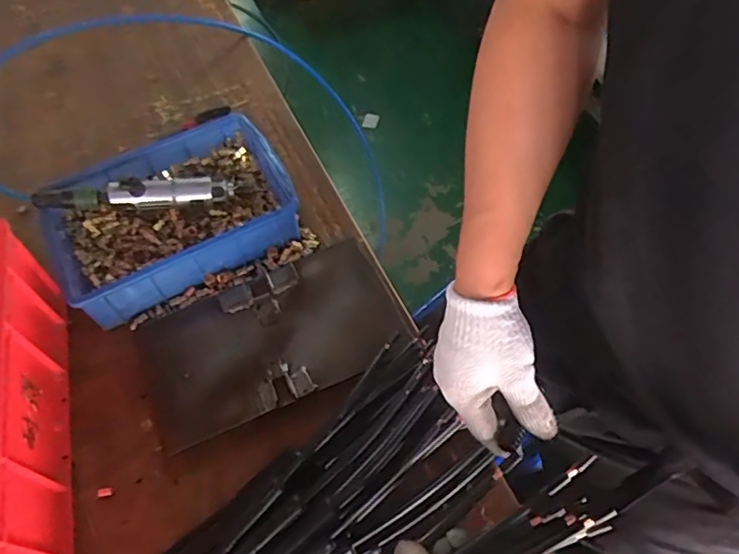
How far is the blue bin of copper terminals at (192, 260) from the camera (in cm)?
73.3
